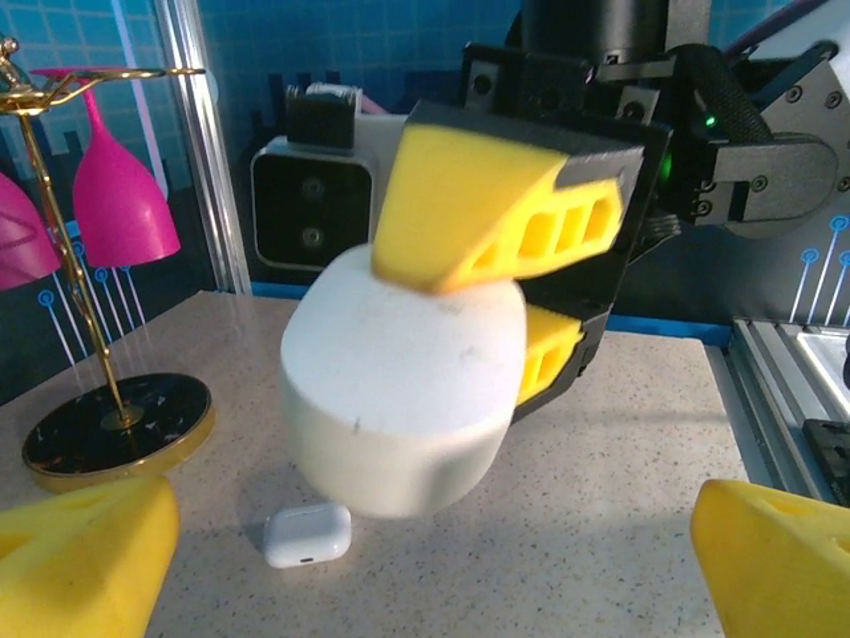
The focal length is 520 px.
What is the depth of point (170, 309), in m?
0.745
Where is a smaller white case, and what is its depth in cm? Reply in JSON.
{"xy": [307, 534], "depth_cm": 34.3}
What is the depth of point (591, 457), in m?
0.426
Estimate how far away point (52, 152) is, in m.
0.564
